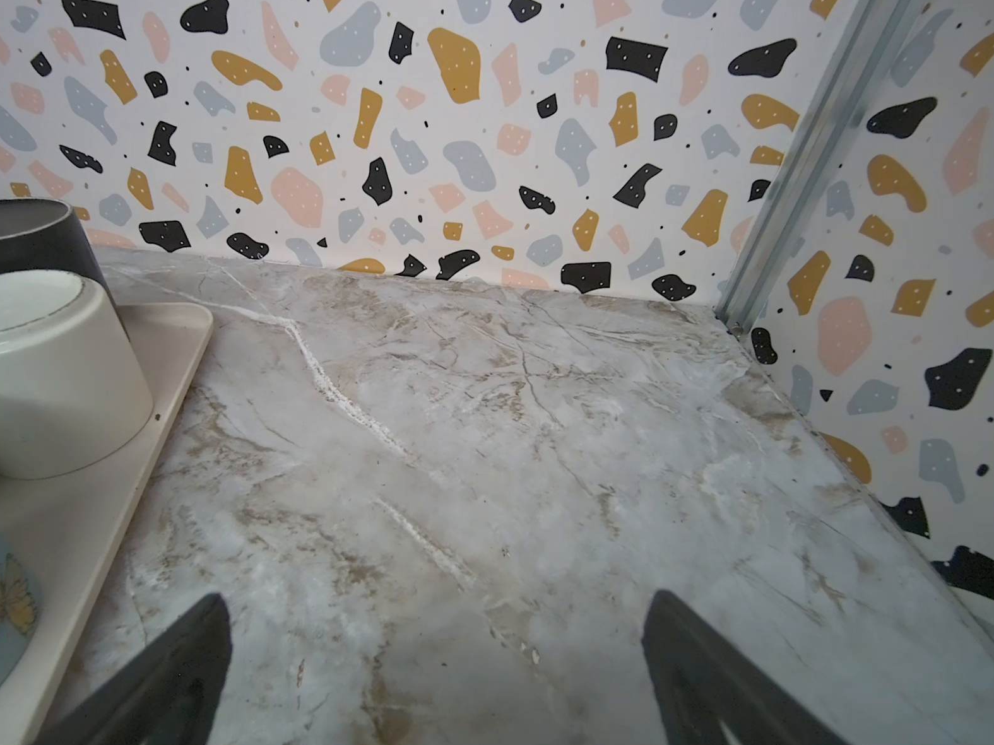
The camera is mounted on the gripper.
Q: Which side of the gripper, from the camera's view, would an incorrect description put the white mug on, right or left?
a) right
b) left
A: a
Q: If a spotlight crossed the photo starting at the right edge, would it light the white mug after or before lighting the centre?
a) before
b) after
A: b
